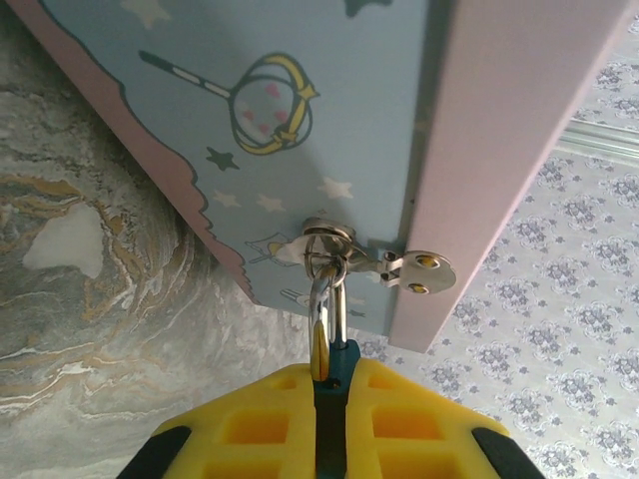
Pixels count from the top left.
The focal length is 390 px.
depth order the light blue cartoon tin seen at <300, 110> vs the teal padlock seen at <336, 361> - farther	teal padlock
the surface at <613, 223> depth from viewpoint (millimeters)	663
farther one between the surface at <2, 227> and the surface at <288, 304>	surface at <288, 304>
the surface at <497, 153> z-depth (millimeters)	51
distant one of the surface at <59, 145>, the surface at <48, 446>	surface at <48, 446>
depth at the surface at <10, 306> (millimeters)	83
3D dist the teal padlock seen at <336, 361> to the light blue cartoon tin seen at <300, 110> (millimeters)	53
